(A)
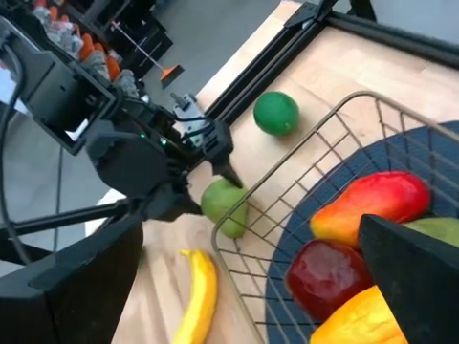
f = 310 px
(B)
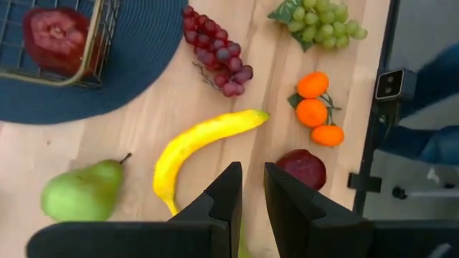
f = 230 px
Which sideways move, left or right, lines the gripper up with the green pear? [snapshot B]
left
